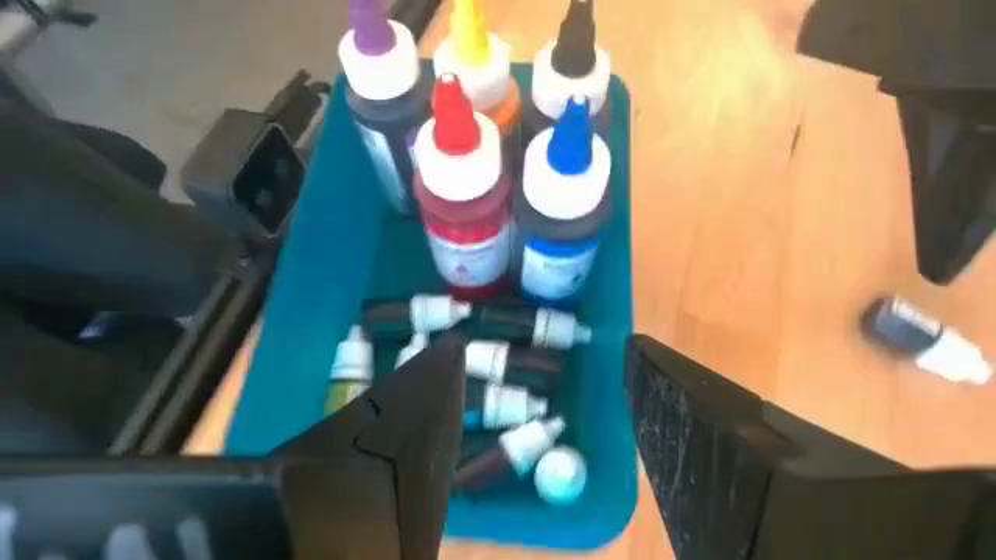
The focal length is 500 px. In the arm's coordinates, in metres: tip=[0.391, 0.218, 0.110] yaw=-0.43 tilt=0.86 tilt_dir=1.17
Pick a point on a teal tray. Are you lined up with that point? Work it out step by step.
Teal tray: pixel (304, 336)
Spot straight below the gripper: (532, 444)
Gap right in the picture ≈ -0.085 m
Gap up in the picture ≈ 0.035 m
Picture right, in the arm's axes = (cos(yaw), sin(yaw)) = (cos(-0.43), sin(-0.43)) = (0.909, -0.417)
Picture up, in the arm's axes = (-sin(yaw), cos(yaw)) = (0.417, 0.909)
Move = gap right * picture right + gap up * picture up = -0.085 * (0.909, -0.417) + 0.035 * (0.417, 0.909) = (-0.063, 0.067) m
Target = tip + move = (0.391, 0.218) + (-0.063, 0.067) = (0.328, 0.285) m
Length of the move = sqrt((-0.063)^2 + 0.067^2) = 0.092 m
Lined up (within 0.02 m)? 0.092 >= 0.02, so no
